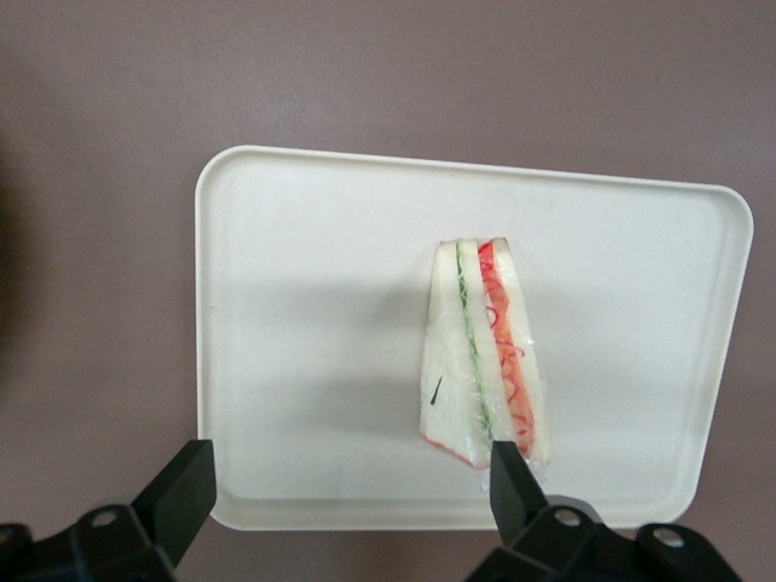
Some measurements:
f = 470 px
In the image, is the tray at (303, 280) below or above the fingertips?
above

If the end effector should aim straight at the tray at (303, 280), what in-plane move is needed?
left: 0.046 m; up: 0.037 m

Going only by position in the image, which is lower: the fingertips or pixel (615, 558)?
pixel (615, 558)

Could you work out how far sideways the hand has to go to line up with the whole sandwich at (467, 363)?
right: 0.055 m

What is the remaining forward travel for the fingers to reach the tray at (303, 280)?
about 0.161 m

